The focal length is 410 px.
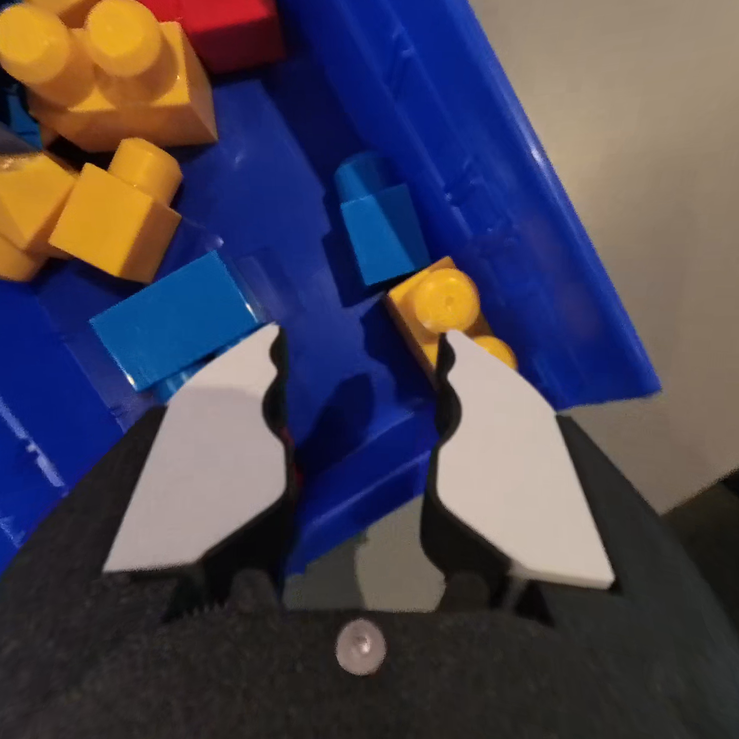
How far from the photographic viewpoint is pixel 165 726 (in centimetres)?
4.3

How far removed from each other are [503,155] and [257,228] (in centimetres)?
12.7

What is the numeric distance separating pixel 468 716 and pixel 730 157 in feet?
0.97

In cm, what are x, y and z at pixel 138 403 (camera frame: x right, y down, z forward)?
(-12.0, 1.7, 21.2)

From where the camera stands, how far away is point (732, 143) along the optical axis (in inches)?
8.73

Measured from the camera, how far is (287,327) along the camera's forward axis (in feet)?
0.70

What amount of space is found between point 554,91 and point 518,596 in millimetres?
244

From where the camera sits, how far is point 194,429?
3.34 inches

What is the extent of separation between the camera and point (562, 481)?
0.08 m

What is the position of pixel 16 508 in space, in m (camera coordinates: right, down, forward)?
(-0.126, 0.050, 0.147)

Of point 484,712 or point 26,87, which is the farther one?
point 26,87

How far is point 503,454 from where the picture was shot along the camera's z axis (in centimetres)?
8.2

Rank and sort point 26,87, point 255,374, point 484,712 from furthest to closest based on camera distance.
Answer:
1. point 26,87
2. point 255,374
3. point 484,712

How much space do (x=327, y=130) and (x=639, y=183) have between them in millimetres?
167

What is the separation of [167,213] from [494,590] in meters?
0.20

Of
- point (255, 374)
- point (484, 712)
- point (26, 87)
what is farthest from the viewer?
point (26, 87)

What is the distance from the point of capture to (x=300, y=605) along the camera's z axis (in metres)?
0.23

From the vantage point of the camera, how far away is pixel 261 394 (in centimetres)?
9.5

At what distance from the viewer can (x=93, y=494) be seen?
7.1 centimetres

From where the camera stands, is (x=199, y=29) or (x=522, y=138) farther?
(x=199, y=29)

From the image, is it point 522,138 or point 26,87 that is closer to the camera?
point 522,138

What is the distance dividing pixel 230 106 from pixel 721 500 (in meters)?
0.42

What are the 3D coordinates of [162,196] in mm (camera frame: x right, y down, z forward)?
(-93, -78, 183)
